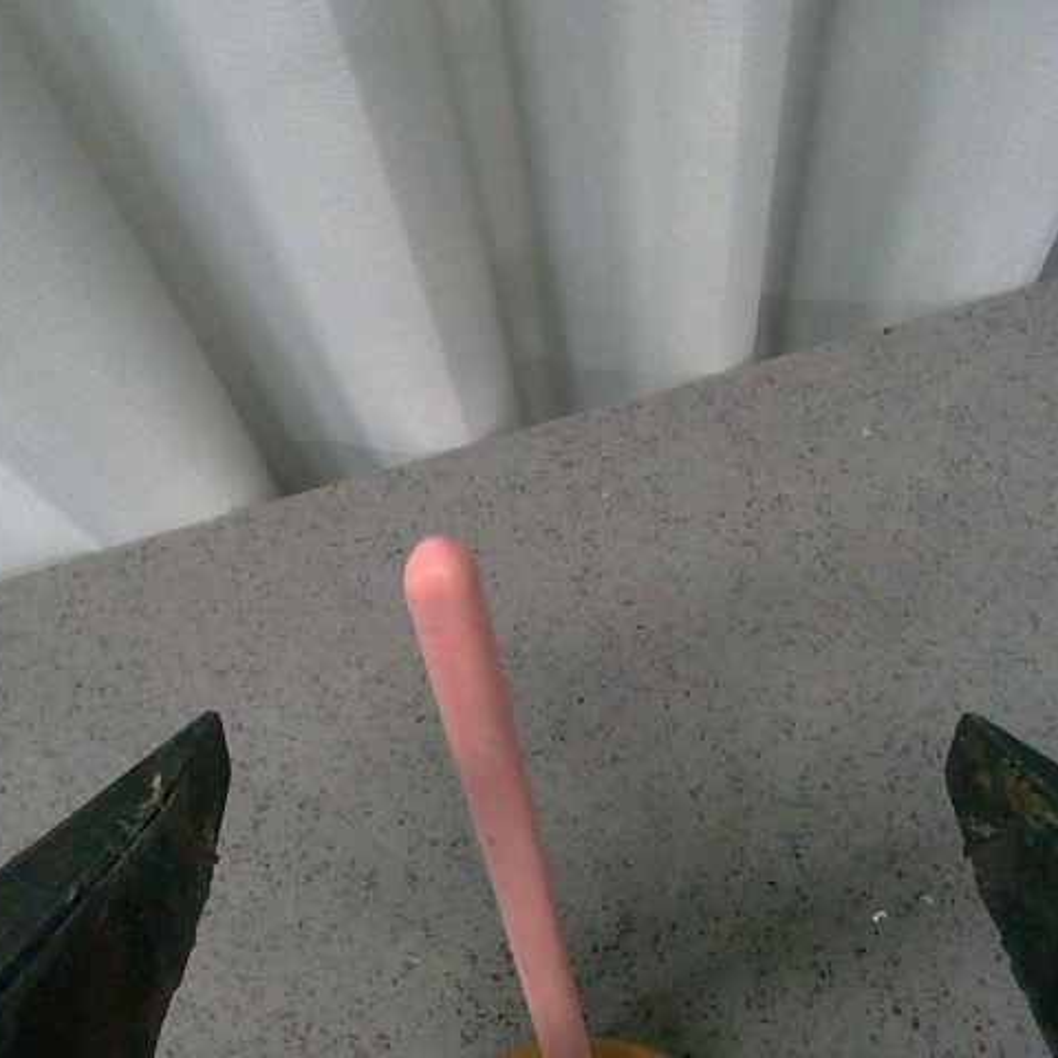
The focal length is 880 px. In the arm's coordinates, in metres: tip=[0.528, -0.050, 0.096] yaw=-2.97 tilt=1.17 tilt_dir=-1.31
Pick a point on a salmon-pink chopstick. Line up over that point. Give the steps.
Salmon-pink chopstick: at (492, 796)
Going straight down, the gripper lands at: (656, 1003)
Gap right in the picture ≈ -0.009 m
Gap up in the picture ≈ -0.006 m (measured in the arm's xy plane; from this camera angle, the point appears above the landing spot)
Picture right, in the arm's axes = (cos(yaw), sin(yaw)) = (cos(-2.97), sin(-2.97)) = (-0.985, -0.171)
Picture up, in the arm's axes = (-sin(yaw), cos(yaw)) = (0.171, -0.985)
Move = gap right * picture right + gap up * picture up = -0.009 * (-0.985, -0.171) + (-0.006) * (0.171, -0.985) = (0.008, 0.007) m
Target = tip + move = (0.528, -0.050) + (0.008, 0.007) = (0.536, -0.043) m
Distance to move = sqrt(0.008^2 + 0.007^2) = 0.011 m
Lined up before the move (within 0.02 m)? 0.011 < 0.02, so yes
